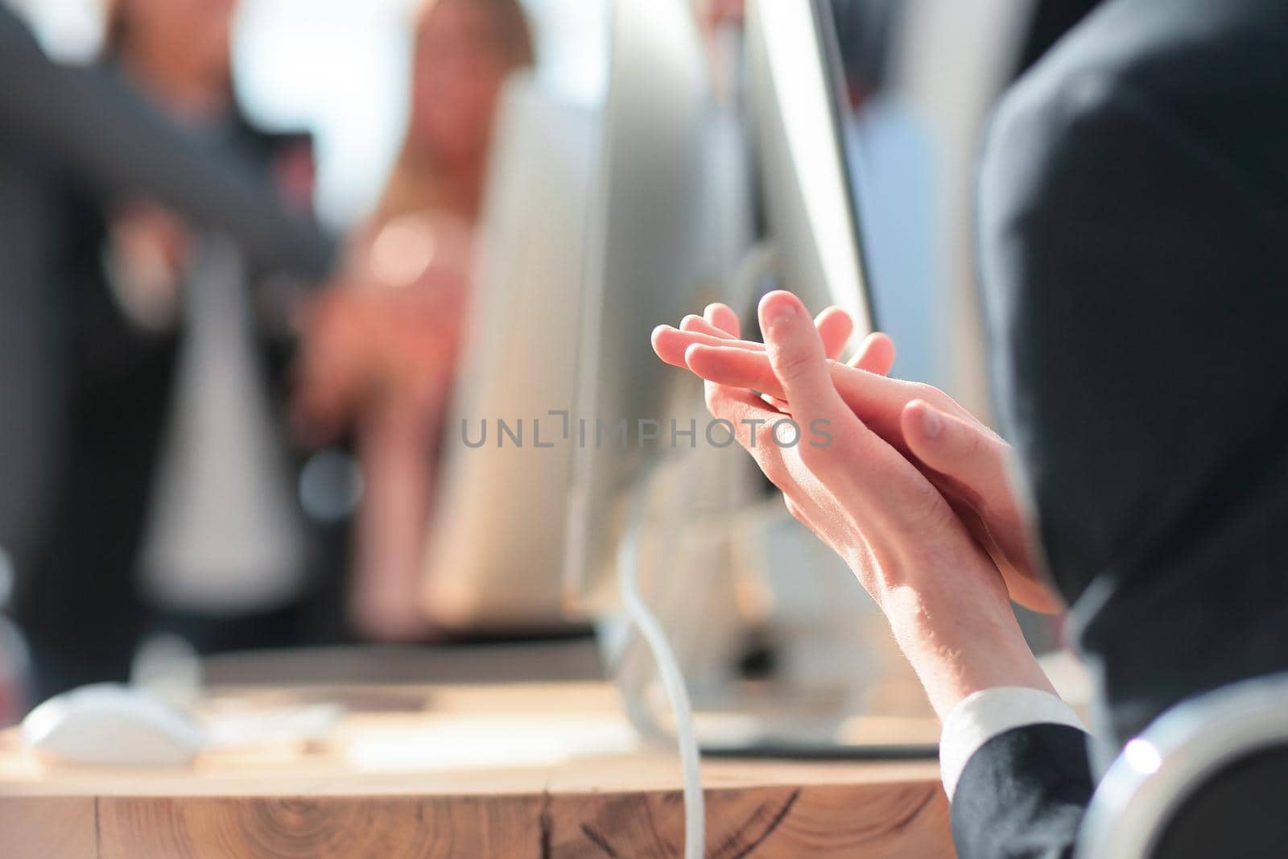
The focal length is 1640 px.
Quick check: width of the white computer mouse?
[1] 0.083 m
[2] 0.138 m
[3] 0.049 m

[3]

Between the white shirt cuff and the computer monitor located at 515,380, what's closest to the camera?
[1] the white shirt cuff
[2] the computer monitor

[1]

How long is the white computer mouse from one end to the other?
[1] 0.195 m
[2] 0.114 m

[2]

